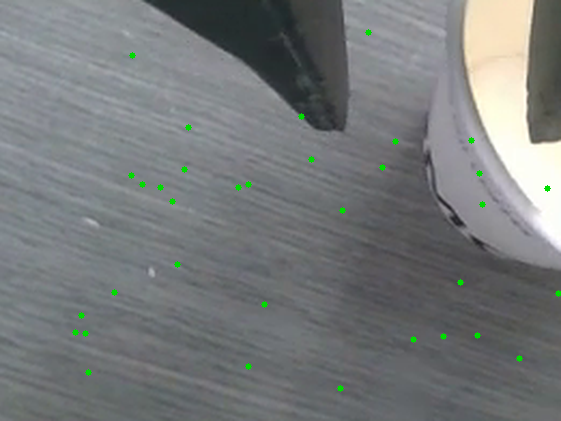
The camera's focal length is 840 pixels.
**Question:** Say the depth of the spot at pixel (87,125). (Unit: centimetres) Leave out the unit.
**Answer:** 24.7

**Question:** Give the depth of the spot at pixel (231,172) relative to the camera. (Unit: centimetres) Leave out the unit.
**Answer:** 24.5

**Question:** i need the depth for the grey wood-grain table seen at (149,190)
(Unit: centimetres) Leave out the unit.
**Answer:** 24.5

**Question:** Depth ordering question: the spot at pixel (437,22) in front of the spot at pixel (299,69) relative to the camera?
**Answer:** no

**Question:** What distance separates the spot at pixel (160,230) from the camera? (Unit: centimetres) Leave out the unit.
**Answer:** 24.3

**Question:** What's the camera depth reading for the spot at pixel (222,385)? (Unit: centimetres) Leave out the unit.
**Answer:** 23.9

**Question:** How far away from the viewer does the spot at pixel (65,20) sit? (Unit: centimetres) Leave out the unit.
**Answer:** 25.0

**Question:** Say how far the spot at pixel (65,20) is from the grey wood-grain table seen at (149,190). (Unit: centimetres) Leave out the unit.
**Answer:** 5.4

